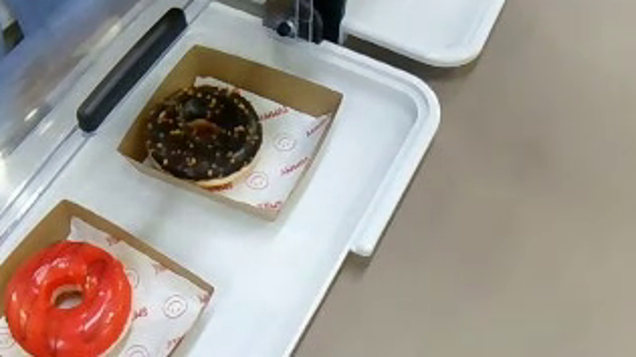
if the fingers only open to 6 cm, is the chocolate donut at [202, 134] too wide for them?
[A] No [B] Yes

[B] Yes

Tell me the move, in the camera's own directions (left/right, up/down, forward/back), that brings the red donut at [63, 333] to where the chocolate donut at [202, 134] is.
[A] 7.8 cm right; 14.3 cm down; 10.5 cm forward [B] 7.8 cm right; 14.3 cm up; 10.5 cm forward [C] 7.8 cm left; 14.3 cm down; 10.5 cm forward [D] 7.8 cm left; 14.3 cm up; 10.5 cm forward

[B] 7.8 cm right; 14.3 cm up; 10.5 cm forward

